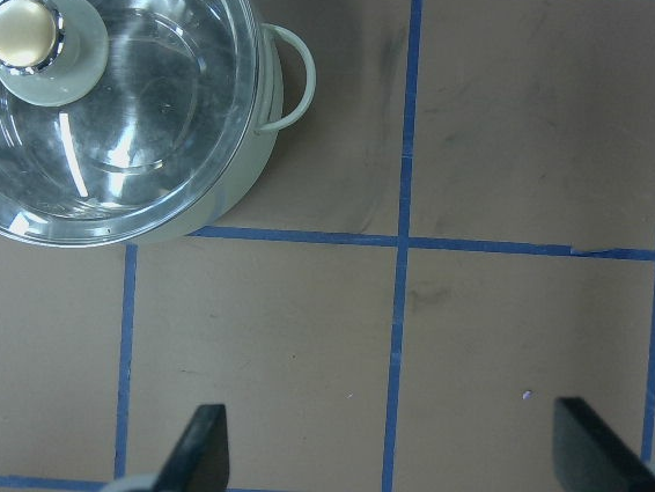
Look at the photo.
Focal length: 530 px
[request] How much more must the gripper move forward for its fingers to be level with the lid seen at <113, 107> (cm)?
[reply] 23.0 cm
[request] Find the gripper displacement, left-right and up-down in the camera view, that aligns it with the lid seen at <113, 107>. Answer in cm.
[reply] 17.7 cm left; 11.3 cm up
